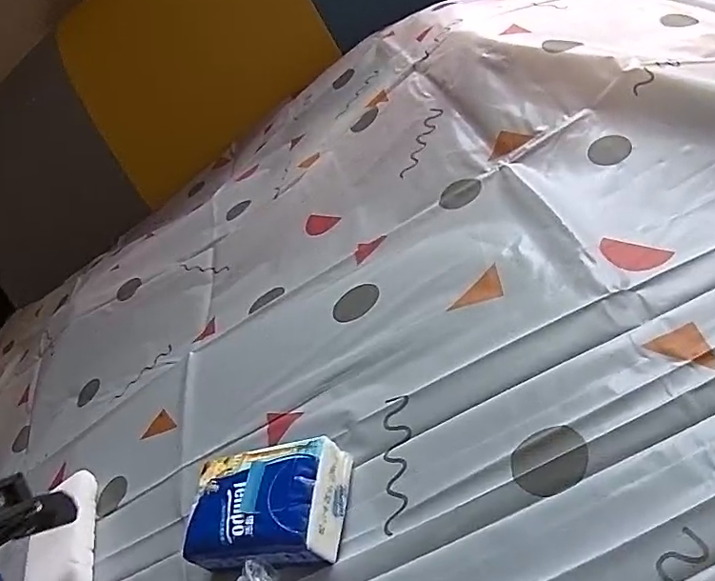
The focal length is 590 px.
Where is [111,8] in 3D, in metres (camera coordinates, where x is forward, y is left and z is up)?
(0.791, 0.395, 0.462)

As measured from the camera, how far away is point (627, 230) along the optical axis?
0.907 feet

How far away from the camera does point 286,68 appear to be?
811 millimetres

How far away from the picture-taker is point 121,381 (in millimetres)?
474

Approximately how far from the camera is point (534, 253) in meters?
0.299

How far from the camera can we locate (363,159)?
480mm

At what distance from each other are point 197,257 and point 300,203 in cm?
12.8

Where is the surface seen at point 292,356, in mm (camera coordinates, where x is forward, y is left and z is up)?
(343, 38, -38)

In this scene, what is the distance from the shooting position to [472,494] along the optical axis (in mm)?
214

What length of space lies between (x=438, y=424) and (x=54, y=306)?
665 mm

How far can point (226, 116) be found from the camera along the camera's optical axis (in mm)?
847

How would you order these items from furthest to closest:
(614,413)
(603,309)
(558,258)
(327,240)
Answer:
(327,240) > (558,258) > (603,309) > (614,413)

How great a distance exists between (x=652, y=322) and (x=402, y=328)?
130mm

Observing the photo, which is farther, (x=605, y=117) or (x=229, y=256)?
(x=229, y=256)

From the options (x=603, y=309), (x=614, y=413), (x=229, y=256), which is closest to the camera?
(x=614, y=413)

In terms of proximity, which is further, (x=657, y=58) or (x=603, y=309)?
(x=657, y=58)

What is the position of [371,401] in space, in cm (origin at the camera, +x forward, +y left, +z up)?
(28.0, -0.7, -5.4)

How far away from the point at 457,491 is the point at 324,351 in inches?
5.24

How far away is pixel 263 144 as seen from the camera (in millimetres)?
731

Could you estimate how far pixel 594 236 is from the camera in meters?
0.285

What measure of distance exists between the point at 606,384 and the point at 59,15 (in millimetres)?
1210

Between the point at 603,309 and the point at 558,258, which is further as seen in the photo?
the point at 558,258

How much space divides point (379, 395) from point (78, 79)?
0.835 m
